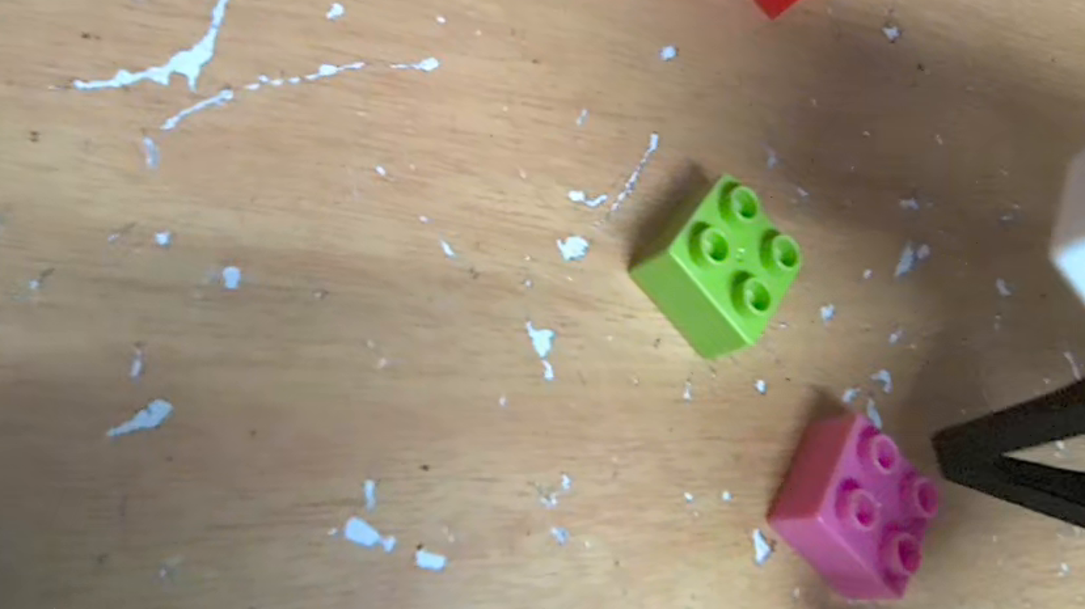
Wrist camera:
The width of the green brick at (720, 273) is 3.7 centimetres.
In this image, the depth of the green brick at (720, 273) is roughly 22.5 centimetres.
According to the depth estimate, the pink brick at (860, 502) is 22.1 centimetres from the camera.
